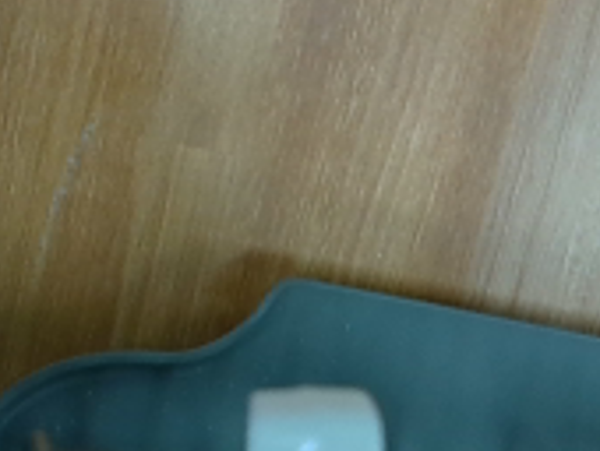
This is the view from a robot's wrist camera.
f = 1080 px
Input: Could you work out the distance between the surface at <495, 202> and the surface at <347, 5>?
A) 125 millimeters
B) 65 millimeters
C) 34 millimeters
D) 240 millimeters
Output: B) 65 millimeters
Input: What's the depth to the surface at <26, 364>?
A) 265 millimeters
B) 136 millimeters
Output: A) 265 millimeters
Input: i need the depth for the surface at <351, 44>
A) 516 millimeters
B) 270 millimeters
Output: B) 270 millimeters
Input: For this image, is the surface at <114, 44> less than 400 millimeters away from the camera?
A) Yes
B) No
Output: A) Yes
